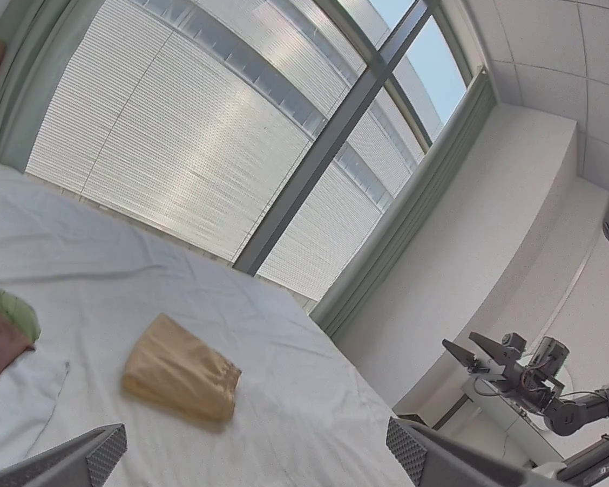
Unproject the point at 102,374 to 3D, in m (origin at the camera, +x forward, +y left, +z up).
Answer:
(0.389, 0.366, -0.235)

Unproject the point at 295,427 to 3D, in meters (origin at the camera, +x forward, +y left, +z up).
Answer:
(0.621, 0.008, -0.466)

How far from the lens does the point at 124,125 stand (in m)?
1.108

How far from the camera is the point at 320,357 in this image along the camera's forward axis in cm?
121.7

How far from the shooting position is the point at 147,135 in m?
1.189

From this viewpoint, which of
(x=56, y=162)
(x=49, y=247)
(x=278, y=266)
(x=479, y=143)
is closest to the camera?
(x=49, y=247)

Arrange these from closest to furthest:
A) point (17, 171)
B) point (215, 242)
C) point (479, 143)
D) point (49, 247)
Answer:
point (49, 247) < point (17, 171) < point (215, 242) < point (479, 143)

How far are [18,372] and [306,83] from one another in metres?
1.819

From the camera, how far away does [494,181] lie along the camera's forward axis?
218.9cm

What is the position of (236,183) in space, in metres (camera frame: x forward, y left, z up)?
(1.588, 0.382, 0.354)

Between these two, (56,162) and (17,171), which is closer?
(17,171)

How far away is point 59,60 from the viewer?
0.739 metres

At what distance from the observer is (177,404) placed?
0.438m

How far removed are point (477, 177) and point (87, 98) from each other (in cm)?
275.4

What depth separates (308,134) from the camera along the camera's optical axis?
173.5 centimetres

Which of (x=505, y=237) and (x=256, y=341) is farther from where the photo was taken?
(x=505, y=237)

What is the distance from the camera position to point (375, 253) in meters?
2.226

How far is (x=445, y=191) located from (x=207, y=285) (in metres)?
2.181

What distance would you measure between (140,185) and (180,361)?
3.551 ft

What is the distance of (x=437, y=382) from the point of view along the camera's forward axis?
2.229 metres

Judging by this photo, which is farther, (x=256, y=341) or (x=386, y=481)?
(x=256, y=341)

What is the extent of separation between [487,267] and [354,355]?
126.9 cm

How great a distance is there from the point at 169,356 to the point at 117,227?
2.662 ft
